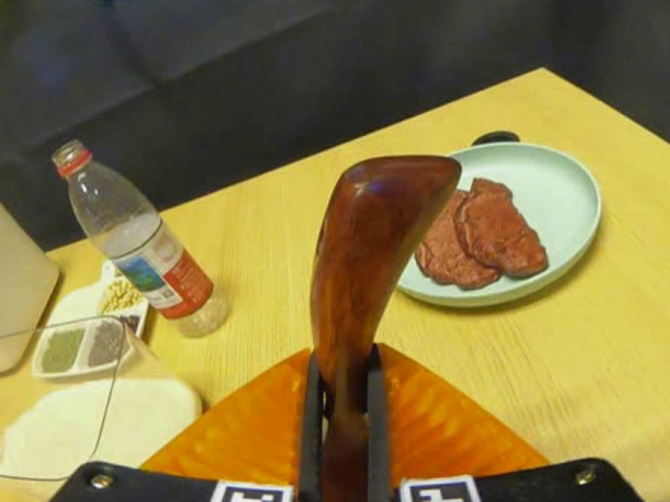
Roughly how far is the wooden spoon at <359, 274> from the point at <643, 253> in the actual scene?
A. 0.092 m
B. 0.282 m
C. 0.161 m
B
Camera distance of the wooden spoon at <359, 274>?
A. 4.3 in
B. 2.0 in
A
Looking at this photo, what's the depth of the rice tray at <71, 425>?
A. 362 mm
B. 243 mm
A
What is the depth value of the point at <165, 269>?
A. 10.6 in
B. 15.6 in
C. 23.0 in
B
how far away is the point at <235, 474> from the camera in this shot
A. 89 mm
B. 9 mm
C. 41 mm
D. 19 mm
A
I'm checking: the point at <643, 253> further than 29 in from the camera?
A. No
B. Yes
A
